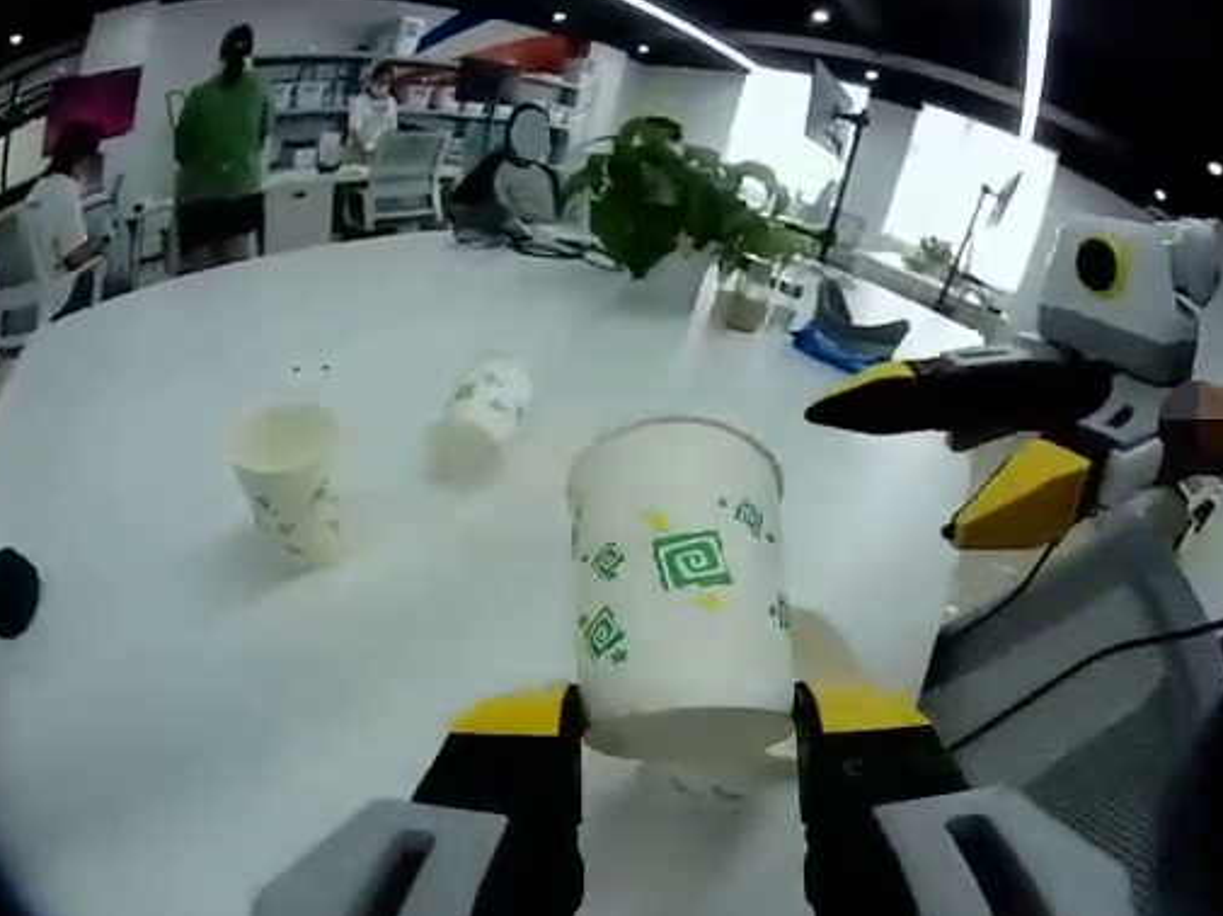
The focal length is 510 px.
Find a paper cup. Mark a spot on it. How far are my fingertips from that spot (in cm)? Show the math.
Where the fingertips would meet: pixel (669, 643), depth ≈ 12.4 cm
Paper cup: pixel (676, 495), depth ≈ 12.9 cm
Forward = object depth − fingertip depth = 12.9 − 12.4 = 0.5 cm
Right of the fingertips ≈ 0.2 cm
Down from the fingertips ≈ -3.8 cm
Distance = √(forward² + right² + down²) = √(0.5² + 0.2² + (-3.8)²) = 3.8 cm
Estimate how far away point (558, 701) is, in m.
0.099
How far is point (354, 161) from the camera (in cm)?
263.9
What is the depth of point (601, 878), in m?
0.160
